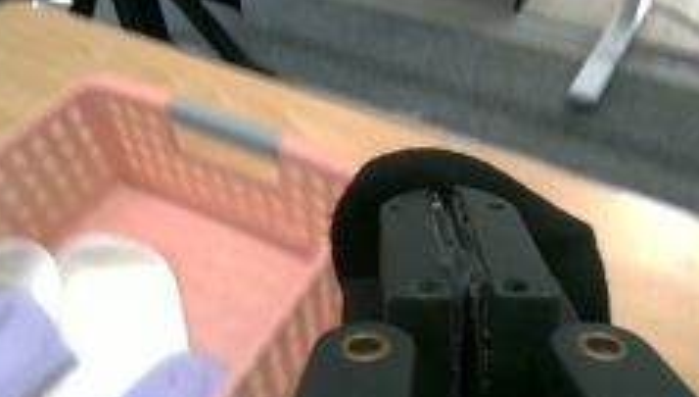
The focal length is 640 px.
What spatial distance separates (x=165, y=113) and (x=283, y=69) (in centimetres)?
121.7

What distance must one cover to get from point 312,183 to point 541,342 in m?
0.284

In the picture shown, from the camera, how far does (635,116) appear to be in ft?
4.521

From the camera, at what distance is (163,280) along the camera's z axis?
15.31 inches

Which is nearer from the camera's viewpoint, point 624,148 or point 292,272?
point 292,272

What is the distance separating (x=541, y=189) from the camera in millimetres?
429

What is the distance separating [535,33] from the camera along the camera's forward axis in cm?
160.3

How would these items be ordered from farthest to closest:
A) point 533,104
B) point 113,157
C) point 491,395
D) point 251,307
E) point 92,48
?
point 533,104 → point 92,48 → point 113,157 → point 251,307 → point 491,395

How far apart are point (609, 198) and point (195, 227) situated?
276 mm

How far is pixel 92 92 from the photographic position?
0.405 meters

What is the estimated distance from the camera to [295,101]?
0.509 m

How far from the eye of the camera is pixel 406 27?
1657mm

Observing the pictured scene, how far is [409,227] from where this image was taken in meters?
0.096

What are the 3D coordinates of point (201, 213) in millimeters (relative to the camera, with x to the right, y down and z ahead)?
(-98, 10, 430)

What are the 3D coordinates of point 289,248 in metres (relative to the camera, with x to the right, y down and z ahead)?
(-0.037, 0.031, 0.405)

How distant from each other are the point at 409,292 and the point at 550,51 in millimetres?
1595

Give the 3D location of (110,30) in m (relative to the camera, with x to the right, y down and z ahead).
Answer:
(-0.217, -0.152, 0.595)

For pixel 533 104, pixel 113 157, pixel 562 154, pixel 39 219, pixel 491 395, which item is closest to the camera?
pixel 491 395

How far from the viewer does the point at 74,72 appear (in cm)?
55.4

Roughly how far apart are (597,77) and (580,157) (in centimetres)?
22.1

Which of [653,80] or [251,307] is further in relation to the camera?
[653,80]

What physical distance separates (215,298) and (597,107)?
1230mm
